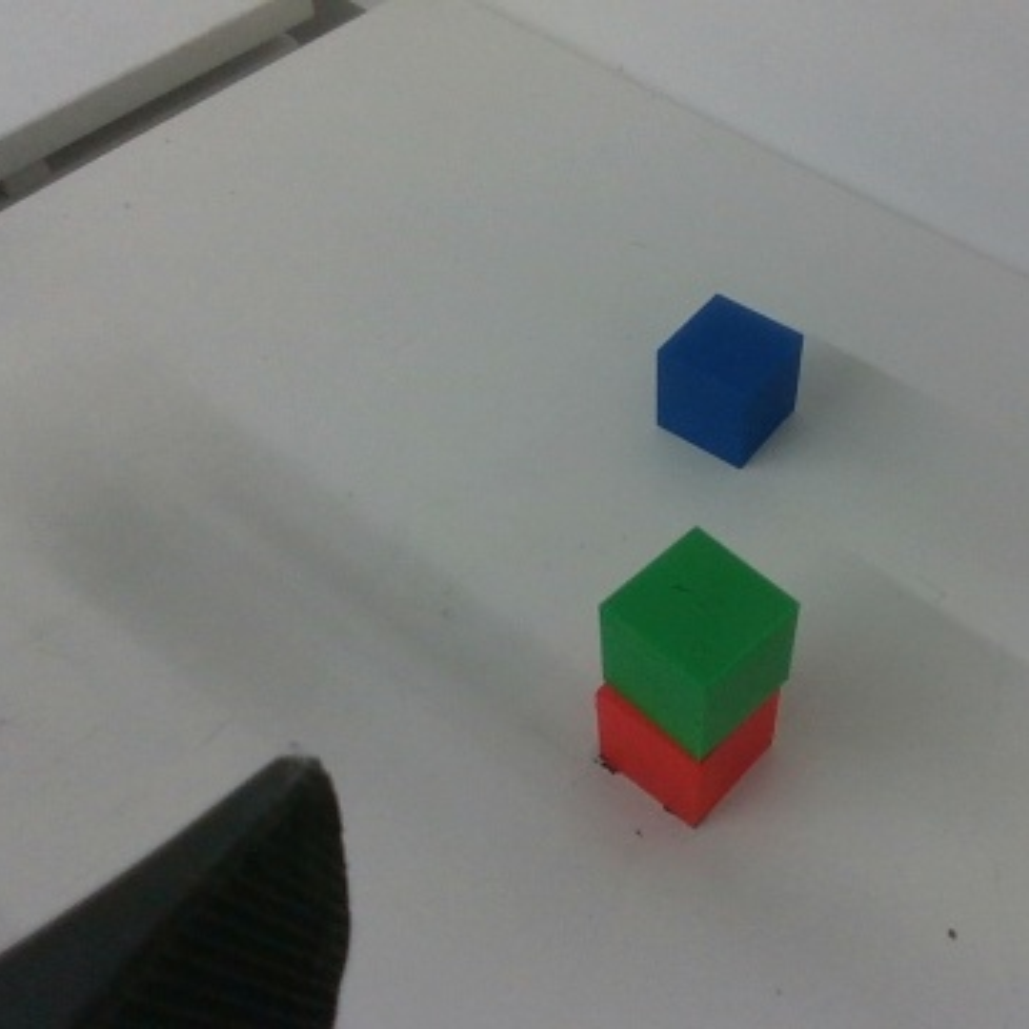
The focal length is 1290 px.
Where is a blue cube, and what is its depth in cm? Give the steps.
Location: (730, 358)
Edges: (694, 441), (757, 316)
Size in the image = sqrt((757 - 694)^2 + (441 - 316)^2) = 140 px
True size: about 6.4 cm
Depth = focal length * true size / size in the image = 1290 * 6.4 / 140 = 59.0 cm
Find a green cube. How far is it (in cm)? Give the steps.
Location: (698, 624)
Edges: (638, 705), (755, 572)
Size in the image = sqrt((755 - 638)^2 + (705 - 572)^2) = 177 px
True size: about 6.4 cm
Depth = focal length * true size / size in the image = 1290 * 6.4 / 177 = 46.6 cm
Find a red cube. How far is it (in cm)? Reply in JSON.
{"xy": [684, 781], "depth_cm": 48.0}
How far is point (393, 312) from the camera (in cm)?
66.1
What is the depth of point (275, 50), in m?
0.861
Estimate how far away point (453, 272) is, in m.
0.681
